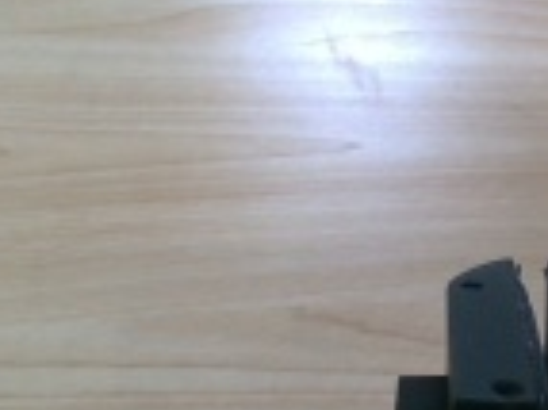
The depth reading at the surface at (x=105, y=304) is 20.2 centimetres.
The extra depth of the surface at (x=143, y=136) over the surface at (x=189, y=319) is 4.0 centimetres.
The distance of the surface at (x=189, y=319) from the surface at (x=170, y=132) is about 6.3 centimetres.
